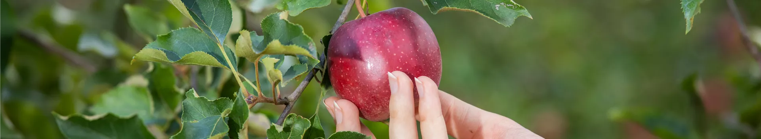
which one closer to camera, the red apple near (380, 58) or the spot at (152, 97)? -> red apple near (380, 58)
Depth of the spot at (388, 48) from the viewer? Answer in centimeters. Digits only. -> 41.7
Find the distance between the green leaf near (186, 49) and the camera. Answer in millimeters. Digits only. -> 396
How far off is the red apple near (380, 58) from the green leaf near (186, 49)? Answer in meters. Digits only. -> 0.124
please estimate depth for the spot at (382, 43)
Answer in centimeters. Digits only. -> 41.7
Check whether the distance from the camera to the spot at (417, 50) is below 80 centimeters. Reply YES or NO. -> YES
